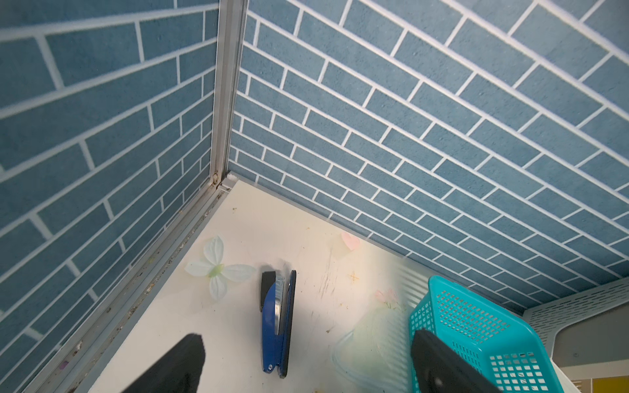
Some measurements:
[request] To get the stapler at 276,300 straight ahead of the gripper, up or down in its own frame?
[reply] Down.
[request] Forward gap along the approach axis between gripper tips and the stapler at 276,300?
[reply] 209 mm.
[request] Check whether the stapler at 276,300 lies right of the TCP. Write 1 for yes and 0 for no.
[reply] 0
